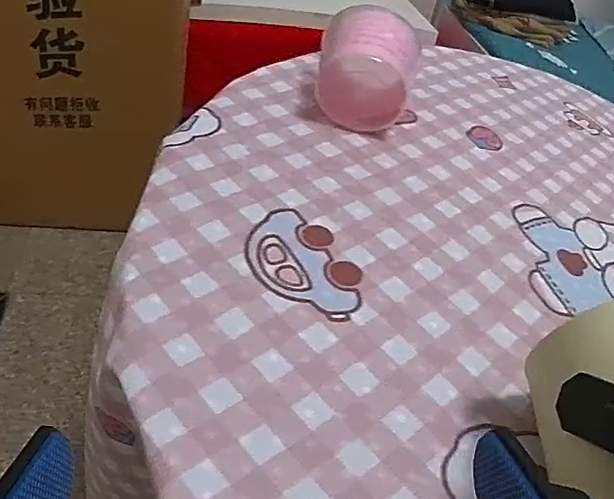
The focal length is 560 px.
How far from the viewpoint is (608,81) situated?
1399 mm

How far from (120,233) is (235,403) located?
109.3 cm

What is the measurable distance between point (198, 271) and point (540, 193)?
226 mm

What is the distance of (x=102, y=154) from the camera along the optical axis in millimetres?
1064

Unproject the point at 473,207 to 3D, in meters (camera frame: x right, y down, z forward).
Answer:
(0.095, -0.024, 0.306)

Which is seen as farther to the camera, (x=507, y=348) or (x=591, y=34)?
(x=591, y=34)

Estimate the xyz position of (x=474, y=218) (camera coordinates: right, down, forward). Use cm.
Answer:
(9.3, -1.8, 29.9)

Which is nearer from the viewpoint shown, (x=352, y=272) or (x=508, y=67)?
(x=352, y=272)

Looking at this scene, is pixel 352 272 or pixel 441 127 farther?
pixel 441 127

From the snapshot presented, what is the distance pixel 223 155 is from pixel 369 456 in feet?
0.592

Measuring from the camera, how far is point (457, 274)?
263 millimetres

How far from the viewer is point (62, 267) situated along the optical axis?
1095mm

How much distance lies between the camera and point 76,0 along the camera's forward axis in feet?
2.736

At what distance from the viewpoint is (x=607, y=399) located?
137mm

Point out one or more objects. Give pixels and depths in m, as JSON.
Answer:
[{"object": "cardboard box", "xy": [75, 34], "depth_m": 0.881}, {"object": "pink checked cloth", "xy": [363, 278], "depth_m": 0.249}]

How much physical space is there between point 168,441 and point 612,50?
1.948 meters

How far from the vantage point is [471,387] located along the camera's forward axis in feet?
0.708

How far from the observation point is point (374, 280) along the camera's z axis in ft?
0.819
